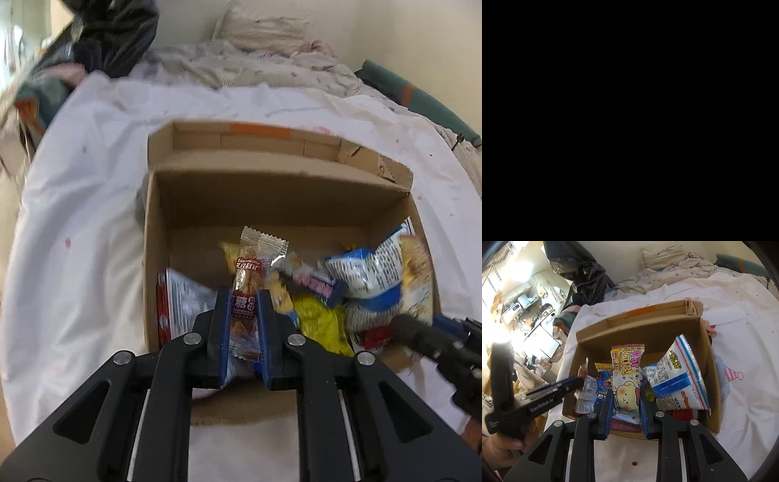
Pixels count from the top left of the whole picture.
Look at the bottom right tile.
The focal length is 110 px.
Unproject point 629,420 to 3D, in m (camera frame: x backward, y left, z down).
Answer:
(-0.097, -0.004, 0.051)

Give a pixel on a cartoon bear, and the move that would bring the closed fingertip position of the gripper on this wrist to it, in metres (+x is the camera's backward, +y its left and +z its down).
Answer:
(627, 378), offset (0.016, 0.000, -0.023)

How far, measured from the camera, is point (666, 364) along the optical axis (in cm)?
14.9

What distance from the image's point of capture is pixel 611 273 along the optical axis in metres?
1.14

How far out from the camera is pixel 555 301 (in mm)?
2274

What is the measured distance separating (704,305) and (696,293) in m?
0.16

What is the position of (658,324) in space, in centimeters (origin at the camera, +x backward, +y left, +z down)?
(-18.7, -5.9, -7.1)

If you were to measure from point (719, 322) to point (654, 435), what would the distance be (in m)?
0.37

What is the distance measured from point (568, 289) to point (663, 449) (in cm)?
390.2

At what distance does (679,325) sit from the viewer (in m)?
0.18

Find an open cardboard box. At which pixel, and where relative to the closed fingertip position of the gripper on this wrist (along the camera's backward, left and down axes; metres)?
(635, 327), offset (-0.076, -0.018, -0.104)

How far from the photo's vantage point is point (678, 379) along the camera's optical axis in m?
0.14

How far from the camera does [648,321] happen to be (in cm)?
19.2

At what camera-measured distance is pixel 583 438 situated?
0.05 meters

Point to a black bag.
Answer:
(582,269)

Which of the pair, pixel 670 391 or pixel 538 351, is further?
pixel 538 351

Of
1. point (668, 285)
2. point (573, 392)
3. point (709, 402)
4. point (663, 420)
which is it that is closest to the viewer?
point (663, 420)

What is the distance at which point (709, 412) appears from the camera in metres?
0.12

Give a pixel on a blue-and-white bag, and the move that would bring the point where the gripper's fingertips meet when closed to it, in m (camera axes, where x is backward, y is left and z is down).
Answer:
(678, 378), offset (-0.008, -0.067, -0.019)

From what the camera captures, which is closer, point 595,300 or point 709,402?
point 709,402

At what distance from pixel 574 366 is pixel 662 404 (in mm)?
207
